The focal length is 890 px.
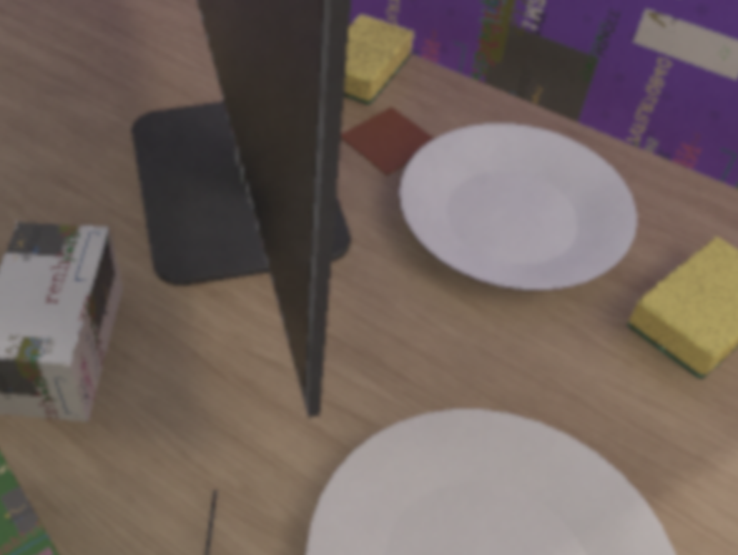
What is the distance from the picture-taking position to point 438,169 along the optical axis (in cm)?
81.1

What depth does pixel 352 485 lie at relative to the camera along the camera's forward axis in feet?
1.976

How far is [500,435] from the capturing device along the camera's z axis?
0.639m

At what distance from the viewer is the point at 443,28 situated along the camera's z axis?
990 mm

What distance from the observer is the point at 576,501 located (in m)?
0.617

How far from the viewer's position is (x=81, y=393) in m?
0.607

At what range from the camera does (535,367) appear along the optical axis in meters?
0.697

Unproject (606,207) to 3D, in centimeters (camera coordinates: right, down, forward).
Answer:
(20.0, -6.0, 79.4)

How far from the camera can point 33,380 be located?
0.589 m

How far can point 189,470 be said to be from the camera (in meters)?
0.613
